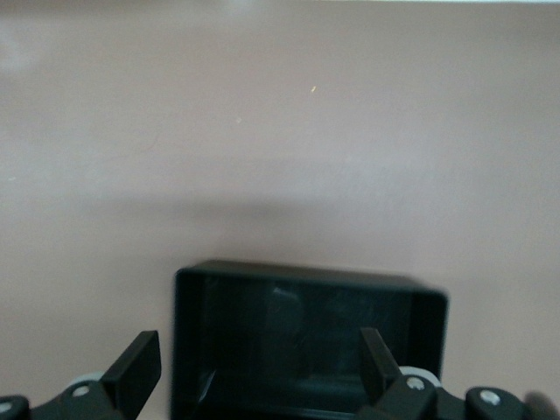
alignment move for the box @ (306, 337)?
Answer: right by 49 mm, down by 160 mm
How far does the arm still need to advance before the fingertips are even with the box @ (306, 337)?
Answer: 309 mm
